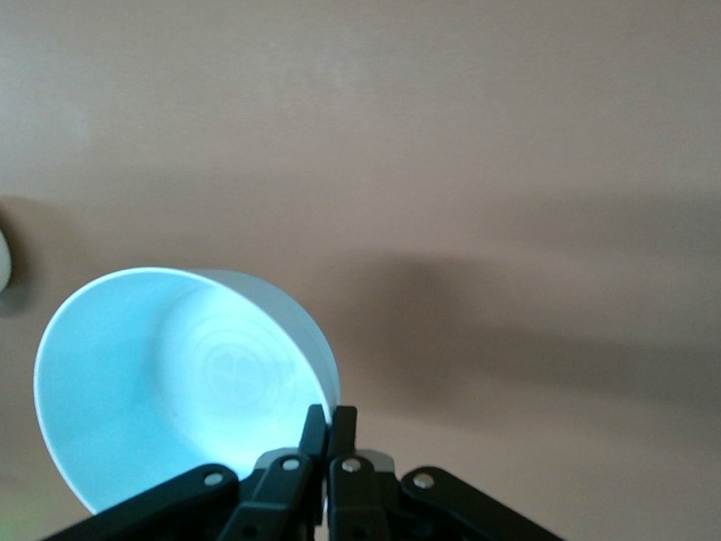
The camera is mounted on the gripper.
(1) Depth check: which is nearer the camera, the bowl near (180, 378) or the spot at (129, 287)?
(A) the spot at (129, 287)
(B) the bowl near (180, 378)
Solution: A
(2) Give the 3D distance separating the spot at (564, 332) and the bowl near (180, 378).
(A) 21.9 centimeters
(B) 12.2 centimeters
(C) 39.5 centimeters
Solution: A
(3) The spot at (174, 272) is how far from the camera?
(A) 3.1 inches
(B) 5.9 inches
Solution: B
